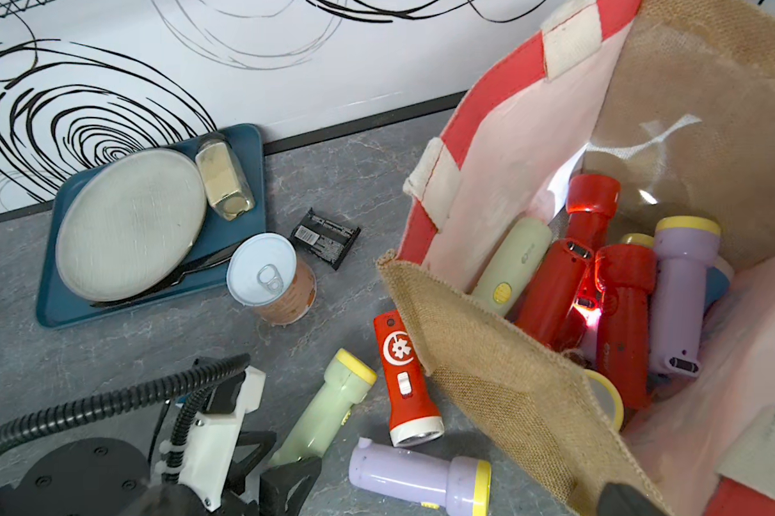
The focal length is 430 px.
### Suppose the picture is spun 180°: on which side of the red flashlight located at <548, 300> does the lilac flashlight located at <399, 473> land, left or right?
right

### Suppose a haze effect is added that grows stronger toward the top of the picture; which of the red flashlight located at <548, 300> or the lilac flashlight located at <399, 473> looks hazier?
the red flashlight

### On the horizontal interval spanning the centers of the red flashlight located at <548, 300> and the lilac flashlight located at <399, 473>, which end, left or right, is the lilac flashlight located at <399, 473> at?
left

